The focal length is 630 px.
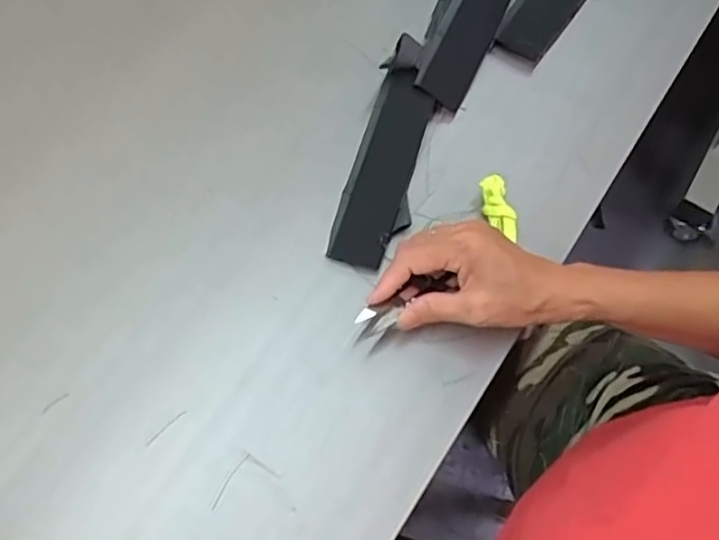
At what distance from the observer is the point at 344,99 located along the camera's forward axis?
541 mm

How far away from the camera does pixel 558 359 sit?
55.1 cm

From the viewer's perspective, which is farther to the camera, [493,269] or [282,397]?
[282,397]

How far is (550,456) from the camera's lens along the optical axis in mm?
525

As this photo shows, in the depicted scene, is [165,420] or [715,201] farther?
[715,201]

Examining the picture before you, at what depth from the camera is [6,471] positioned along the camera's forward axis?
0.433 metres

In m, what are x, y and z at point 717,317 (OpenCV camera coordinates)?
(0.226, 0.030, 0.399)

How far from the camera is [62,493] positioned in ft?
1.433

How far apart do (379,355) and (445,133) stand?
0.629 feet

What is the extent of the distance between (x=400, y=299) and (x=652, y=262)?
0.938m

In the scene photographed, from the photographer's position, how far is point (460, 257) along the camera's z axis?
41.3 centimetres

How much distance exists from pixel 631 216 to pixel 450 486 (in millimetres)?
604

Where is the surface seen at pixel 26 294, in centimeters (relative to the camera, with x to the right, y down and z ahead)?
(-23.7, 1.8, 45.0)

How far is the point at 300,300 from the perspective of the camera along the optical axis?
464 millimetres

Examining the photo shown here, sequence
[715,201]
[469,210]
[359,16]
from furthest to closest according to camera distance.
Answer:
[715,201], [359,16], [469,210]

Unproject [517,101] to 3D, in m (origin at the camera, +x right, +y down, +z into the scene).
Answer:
(0.132, -0.141, 0.530)

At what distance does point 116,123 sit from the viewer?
1.524 ft

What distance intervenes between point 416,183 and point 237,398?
0.696 ft

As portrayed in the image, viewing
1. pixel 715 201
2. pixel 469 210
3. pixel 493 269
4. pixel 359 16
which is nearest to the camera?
pixel 493 269

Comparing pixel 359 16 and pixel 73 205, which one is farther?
pixel 359 16

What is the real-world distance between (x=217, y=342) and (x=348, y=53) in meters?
0.275

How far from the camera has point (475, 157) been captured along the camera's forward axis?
0.522 m

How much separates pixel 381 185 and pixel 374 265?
0.209 feet
